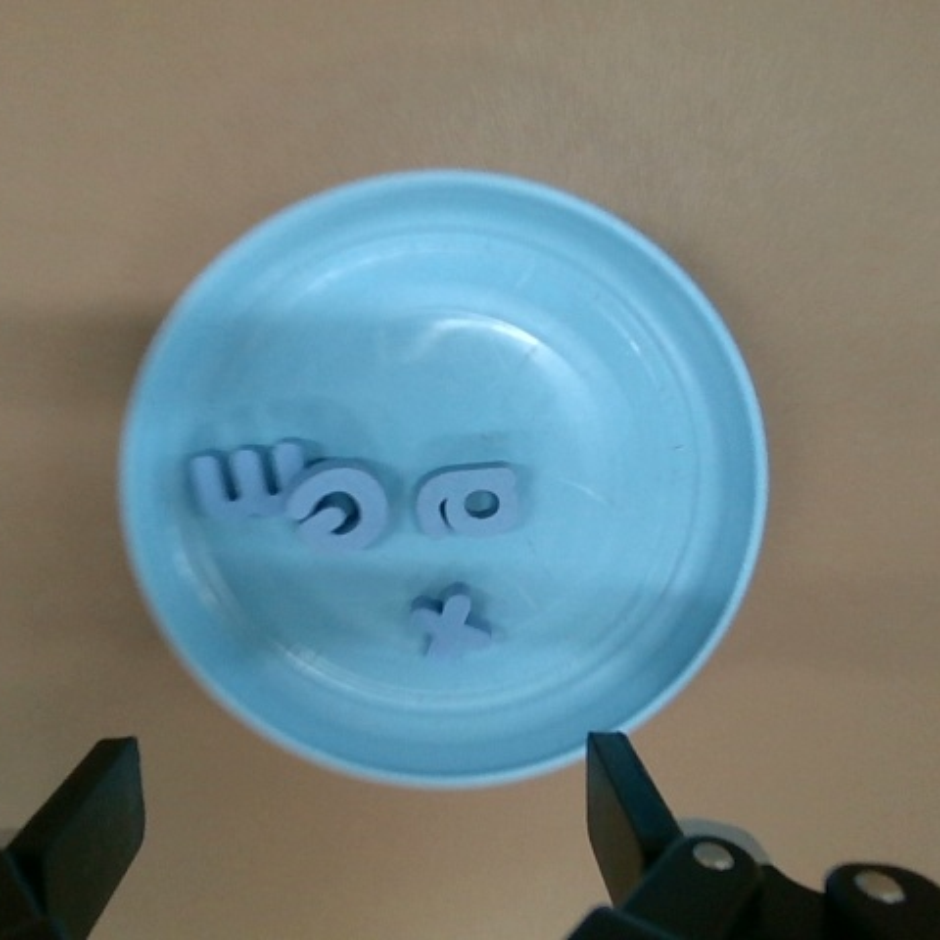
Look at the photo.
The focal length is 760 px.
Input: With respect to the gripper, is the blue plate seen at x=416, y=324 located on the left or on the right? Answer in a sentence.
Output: The lateral correction needed for the blue plate is to the right.
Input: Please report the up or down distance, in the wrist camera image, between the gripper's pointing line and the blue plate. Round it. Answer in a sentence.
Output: On the wrist cam picture, the blue plate is away from where the fingers aim, vertically, by 0.10 m up.
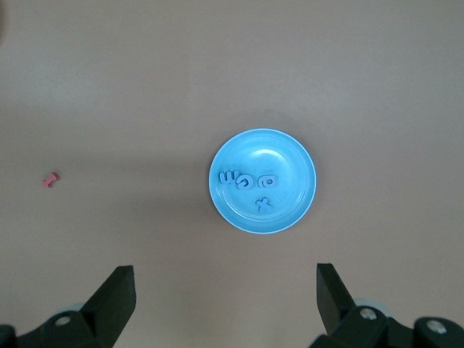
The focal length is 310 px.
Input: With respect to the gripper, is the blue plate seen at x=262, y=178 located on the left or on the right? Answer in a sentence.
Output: The lateral correction needed for the blue plate is to the right.
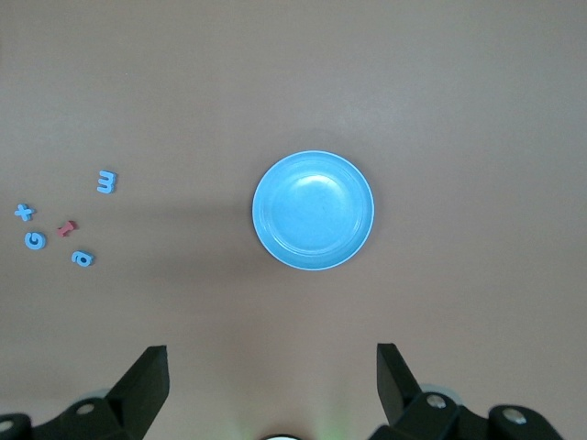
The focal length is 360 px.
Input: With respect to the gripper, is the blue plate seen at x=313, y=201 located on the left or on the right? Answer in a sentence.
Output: The lateral correction needed for the blue plate is to the right.
